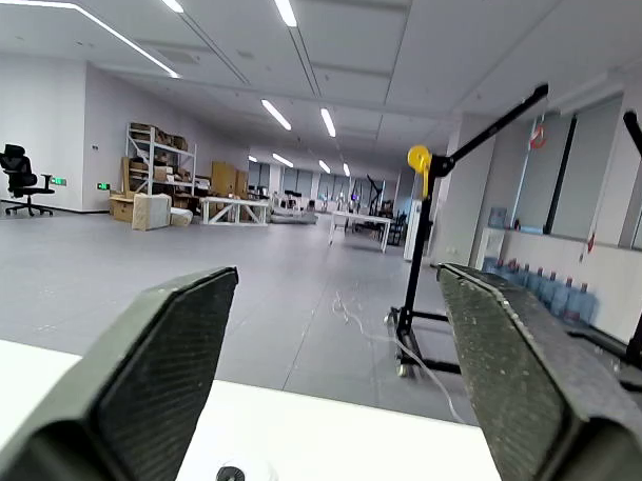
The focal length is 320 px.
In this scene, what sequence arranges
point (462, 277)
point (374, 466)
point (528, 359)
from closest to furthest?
point (528, 359) < point (462, 277) < point (374, 466)

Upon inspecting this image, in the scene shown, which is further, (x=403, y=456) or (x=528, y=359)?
(x=403, y=456)

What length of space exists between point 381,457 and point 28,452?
369 mm

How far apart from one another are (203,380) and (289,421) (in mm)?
340

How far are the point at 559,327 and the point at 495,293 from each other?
13 millimetres

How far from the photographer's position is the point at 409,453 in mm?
345

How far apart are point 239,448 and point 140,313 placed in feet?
1.061

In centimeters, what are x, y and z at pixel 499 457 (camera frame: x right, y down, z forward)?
(3.8, 4.6, 6.5)

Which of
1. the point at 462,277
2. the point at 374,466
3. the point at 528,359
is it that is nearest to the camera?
the point at 528,359

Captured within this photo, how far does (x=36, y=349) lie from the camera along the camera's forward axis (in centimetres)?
43.4

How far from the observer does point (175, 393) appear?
6.7cm

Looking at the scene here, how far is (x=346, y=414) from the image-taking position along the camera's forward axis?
39.7 cm

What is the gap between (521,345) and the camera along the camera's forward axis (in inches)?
2.33

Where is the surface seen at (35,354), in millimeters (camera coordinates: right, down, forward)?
(-377, 151, 427)

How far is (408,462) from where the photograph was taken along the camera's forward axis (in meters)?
0.330

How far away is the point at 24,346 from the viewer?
43.8 cm

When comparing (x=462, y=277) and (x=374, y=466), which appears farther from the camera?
(x=374, y=466)

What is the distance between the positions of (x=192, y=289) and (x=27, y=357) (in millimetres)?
507

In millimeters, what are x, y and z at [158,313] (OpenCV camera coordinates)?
(-33, 15, 65)

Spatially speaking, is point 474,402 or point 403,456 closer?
point 474,402

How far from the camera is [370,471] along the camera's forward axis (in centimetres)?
31.2

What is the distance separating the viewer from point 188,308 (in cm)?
7.2

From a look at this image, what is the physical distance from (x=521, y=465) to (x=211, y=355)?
0.072 metres
